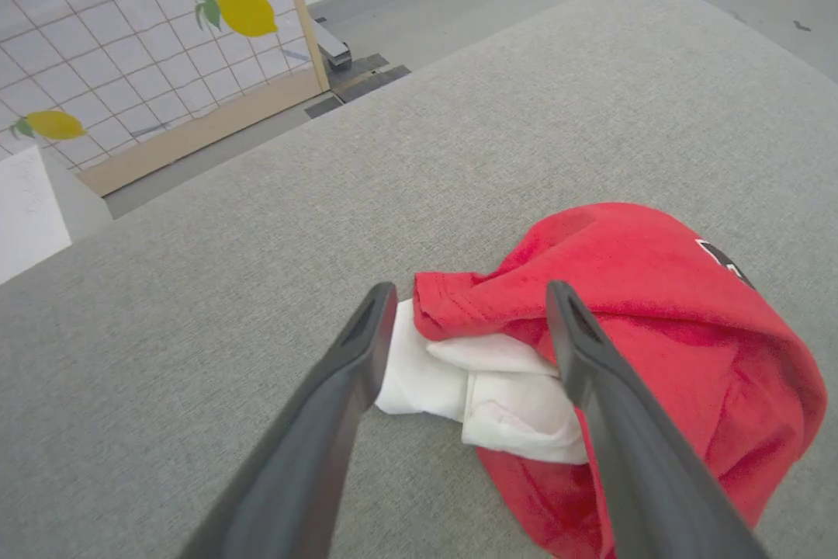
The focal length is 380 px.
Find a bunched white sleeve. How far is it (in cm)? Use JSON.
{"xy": [496, 397], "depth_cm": 16.7}
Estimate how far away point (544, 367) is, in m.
0.169
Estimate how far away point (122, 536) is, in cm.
15.7
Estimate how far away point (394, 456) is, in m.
0.179
